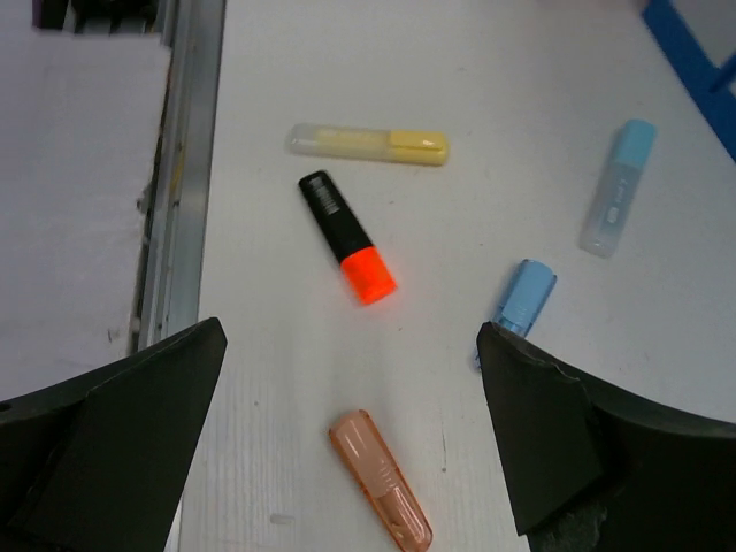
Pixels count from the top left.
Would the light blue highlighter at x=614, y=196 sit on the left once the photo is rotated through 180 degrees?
yes
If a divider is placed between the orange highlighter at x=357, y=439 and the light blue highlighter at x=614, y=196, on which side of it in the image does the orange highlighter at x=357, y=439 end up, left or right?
left
